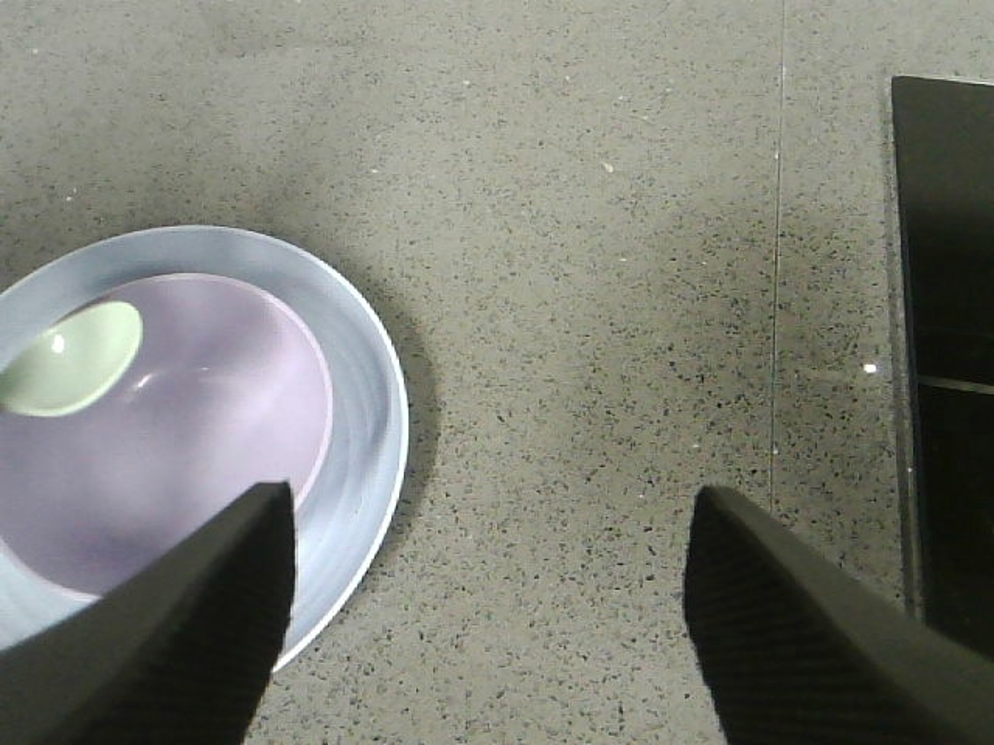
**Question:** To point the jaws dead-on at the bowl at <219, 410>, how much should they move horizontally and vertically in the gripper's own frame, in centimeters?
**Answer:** You'd move 12.1 centimeters left and 7.8 centimeters down.

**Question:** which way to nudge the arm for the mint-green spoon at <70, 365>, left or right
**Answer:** Pretty sure it's left.

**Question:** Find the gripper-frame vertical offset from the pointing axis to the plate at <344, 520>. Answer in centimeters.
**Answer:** The gripper should go 11.4 centimeters down.

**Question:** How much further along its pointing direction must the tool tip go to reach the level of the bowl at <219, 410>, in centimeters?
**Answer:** 21.1 centimeters more.

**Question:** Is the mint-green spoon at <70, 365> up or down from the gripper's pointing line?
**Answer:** It's down in the gripper's frame.

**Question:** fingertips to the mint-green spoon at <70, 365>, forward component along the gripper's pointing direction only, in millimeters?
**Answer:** Around 201 millimeters to go.

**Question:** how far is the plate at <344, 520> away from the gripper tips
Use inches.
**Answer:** That's about 8.6 inches.

